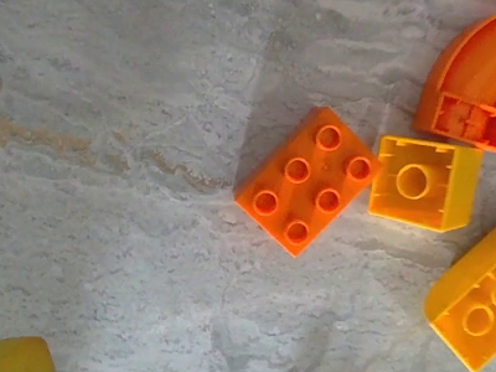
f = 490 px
- Suppose the orange brick at (x=314, y=174) stays put and the yellow brick at (x=424, y=185) gets nudged toward it. Seen from the camera, does the yellow brick at (x=424, y=185) slide right or left?
- left
- Which way would a fan aimed from the yellow brick at (x=424, y=185) at the orange brick at (x=314, y=174) push the air, left or right as seen by the camera?
- left
